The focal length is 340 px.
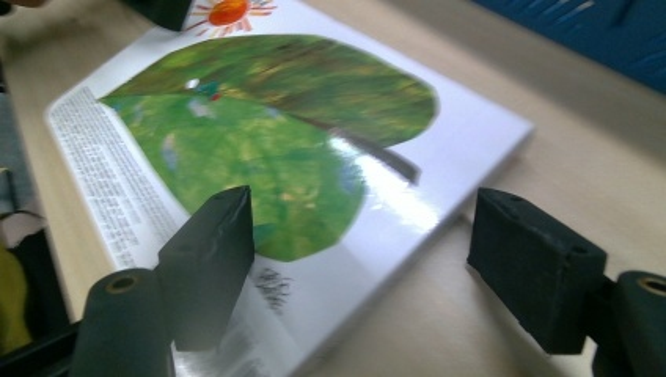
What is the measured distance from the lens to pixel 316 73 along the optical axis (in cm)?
14.1

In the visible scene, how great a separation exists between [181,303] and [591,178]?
12.2 cm

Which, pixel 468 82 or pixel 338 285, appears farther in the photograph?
pixel 468 82

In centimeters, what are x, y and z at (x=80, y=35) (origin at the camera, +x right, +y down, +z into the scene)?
(-16.0, -9.7, 21.5)

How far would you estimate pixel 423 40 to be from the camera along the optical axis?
150mm

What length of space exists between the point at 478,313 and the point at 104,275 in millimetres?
130

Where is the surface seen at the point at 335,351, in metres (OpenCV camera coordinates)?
(0.001, 0.048, 0.101)

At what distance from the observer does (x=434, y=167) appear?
0.108 metres

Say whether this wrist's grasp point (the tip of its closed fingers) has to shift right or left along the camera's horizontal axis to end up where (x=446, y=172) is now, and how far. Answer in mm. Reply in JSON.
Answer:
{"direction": "right", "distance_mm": 27}

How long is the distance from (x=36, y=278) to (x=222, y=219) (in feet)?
0.614

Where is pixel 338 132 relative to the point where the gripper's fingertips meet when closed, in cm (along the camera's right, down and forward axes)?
(-0.7, -2.7, 1.1)

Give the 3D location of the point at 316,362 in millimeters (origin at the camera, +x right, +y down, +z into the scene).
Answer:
(-5, 50, 98)

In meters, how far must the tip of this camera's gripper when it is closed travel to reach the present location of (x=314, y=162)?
0.023

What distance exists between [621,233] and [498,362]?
0.173ft

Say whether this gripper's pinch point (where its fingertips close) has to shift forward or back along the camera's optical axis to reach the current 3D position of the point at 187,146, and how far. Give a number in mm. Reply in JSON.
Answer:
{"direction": "forward", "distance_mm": 27}

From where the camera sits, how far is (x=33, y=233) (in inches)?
8.77

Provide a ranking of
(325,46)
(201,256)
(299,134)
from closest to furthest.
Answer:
(201,256)
(299,134)
(325,46)

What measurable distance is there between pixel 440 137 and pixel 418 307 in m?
0.054

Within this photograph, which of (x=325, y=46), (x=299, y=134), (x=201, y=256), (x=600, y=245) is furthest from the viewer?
(x=325, y=46)

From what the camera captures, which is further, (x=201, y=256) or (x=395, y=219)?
(x=395, y=219)

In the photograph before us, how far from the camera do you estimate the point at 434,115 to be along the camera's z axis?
0.117 m

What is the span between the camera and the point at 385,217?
0.344 feet

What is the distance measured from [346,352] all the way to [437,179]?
2.31 inches

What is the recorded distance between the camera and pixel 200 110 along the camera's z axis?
0.481ft

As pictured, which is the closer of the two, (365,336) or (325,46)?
(365,336)

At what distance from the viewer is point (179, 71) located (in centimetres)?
16.4

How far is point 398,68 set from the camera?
132 millimetres
